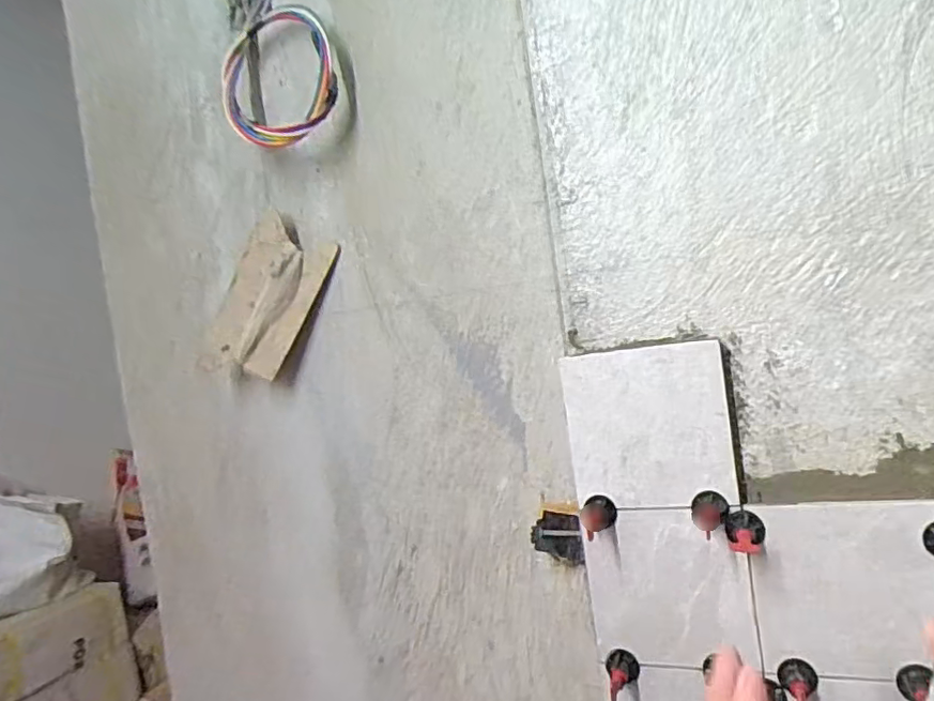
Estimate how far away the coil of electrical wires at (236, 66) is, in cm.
64.7
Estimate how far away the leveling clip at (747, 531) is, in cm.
52.0
